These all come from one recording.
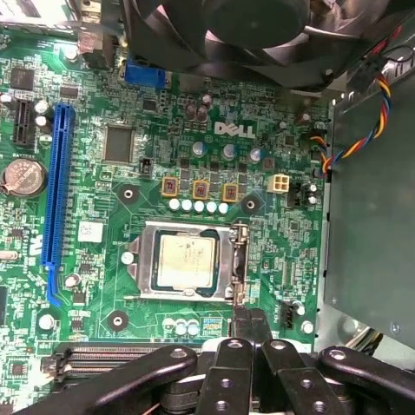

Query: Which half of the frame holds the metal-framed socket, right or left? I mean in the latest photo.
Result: Left.
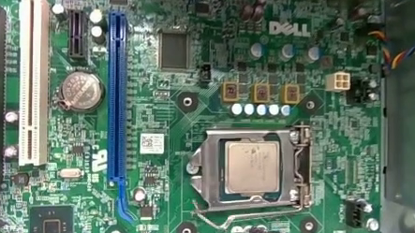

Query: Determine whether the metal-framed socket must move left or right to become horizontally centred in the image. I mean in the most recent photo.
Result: Left.
